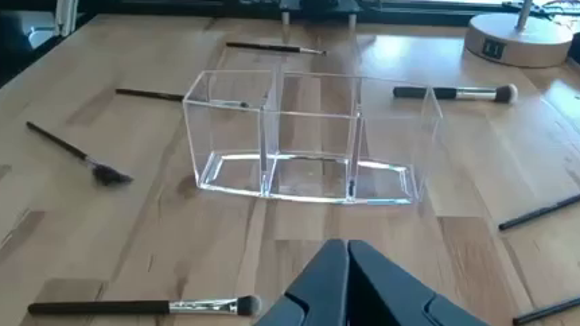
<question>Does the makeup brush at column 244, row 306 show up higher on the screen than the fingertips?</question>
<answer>no</answer>
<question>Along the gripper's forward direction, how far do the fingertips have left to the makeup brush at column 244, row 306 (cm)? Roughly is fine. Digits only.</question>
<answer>12</answer>
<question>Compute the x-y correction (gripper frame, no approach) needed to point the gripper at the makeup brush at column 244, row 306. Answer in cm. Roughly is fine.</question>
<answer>left: 5, down: 11</answer>
